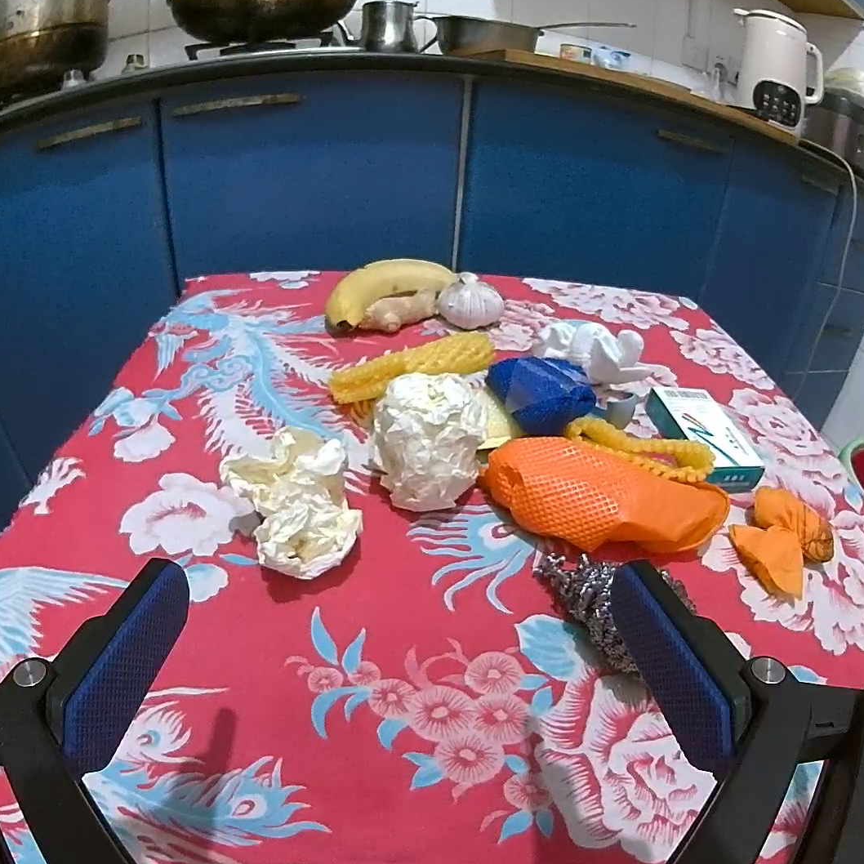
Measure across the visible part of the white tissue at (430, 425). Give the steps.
Actual span: about 6.3 cm
Edge pixels: (430, 376), (430, 509)
Span in the image = 509 - 376 = 133 px
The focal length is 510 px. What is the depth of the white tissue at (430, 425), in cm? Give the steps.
Distance from the camera = focal length * actual span / span in the image = 510 * 6.3 / 133 = 24.2 cm
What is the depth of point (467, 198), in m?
0.618
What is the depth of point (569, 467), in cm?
22.6
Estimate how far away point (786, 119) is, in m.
0.667
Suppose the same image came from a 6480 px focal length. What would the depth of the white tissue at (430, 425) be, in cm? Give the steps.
Distance from the camera = focal length * actual span / span in the image = 6480 * 6.3 / 133 = 306.9 cm
